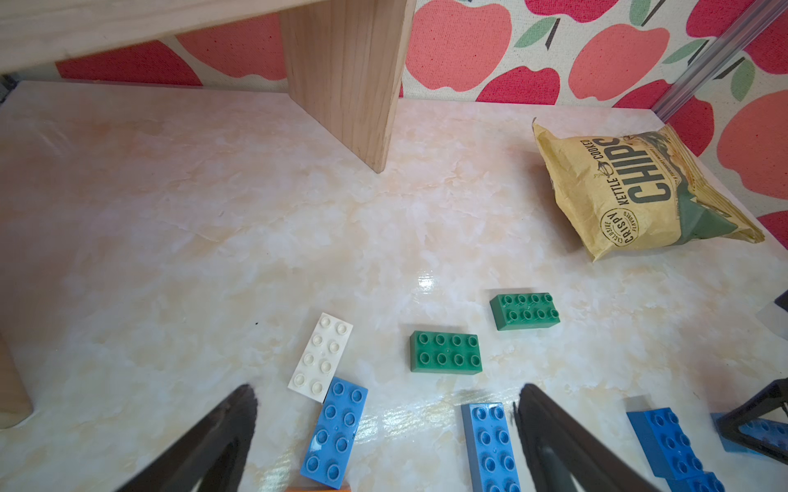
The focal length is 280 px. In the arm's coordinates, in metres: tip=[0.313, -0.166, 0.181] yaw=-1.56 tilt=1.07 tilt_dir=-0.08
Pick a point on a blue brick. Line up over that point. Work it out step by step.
Blue brick: pixel (334, 432)
Where the gripper would land: (358, 420)
Error right in the picture ≈ -0.018 m
Error up in the picture ≈ -0.008 m
Picture right, in the arm's axes = (cos(yaw), sin(yaw)) = (cos(-1.56), sin(-1.56)) = (0.011, -1.000)
Picture up, in the arm's axes = (-sin(yaw), cos(yaw)) = (1.000, 0.011)
Move = error right * picture right + error up * picture up = -0.018 * (0.011, -1.000) + (-0.008) * (1.000, 0.011) = (-0.008, 0.018) m
Target = tip + move = (0.313, -0.166) + (-0.008, 0.018) = (0.305, -0.148) m
Length of the move = sqrt((-0.008)^2 + 0.018^2) = 0.01970 m
Lined up before the move (within 0.02 m)? 0.01970 < 0.02, so yes
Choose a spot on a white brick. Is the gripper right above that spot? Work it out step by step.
White brick: pixel (321, 358)
Where the gripper would land: (358, 420)
Error right in the picture ≈ -0.035 m
Error up in the picture ≈ 0.042 m
Picture right, in the arm's axes = (cos(yaw), sin(yaw)) = (cos(-1.56), sin(-1.56)) = (0.011, -1.000)
Picture up, in the arm's axes = (-sin(yaw), cos(yaw)) = (1.000, 0.011)
Move = error right * picture right + error up * picture up = -0.035 * (0.011, -1.000) + 0.042 * (1.000, 0.011) = (0.042, 0.035) m
Target = tip + move = (0.313, -0.166) + (0.042, 0.035) = (0.355, -0.131) m
Length of the move = sqrt(0.042^2 + 0.035^2) = 0.055 m
Lined up (within 0.02 m)? 0.055 >= 0.02, so no
